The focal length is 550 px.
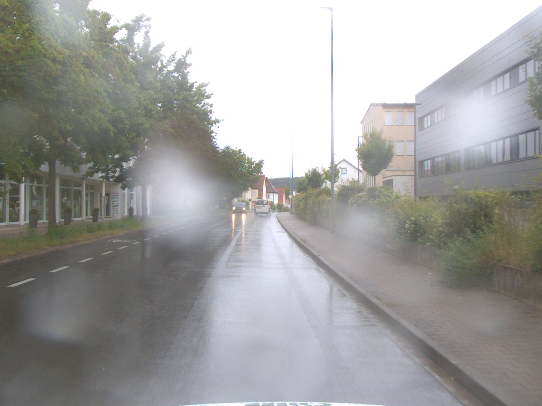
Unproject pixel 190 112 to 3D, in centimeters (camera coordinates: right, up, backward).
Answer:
(-510, 542, -3433)

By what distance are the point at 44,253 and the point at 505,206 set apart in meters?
11.7

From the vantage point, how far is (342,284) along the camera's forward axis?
10570 mm

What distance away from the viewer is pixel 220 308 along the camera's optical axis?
7905 millimetres

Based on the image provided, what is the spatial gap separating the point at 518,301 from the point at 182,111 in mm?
28982

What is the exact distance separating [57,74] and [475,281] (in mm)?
8384

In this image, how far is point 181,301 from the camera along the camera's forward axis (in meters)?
8.10

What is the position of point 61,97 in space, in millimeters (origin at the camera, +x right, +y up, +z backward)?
(-5354, 2570, -13884)

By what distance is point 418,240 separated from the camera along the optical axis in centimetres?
1289

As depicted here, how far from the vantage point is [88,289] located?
9.46m

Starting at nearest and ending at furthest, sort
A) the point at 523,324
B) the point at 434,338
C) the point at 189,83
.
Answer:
the point at 434,338, the point at 523,324, the point at 189,83

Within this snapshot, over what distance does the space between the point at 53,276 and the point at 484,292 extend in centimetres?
803

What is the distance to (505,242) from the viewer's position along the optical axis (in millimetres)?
8646

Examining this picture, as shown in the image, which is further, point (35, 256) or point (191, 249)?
point (191, 249)

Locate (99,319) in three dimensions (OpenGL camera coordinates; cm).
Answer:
(-221, -143, -703)

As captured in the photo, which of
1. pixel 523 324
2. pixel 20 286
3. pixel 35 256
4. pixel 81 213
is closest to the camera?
pixel 523 324

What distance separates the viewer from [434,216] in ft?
37.1

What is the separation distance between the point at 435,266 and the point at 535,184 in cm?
292

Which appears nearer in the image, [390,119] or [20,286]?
[20,286]

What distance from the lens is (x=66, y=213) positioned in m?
34.9

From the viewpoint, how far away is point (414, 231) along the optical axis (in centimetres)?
1301

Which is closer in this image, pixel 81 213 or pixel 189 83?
pixel 189 83

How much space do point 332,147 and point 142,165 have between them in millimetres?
13836
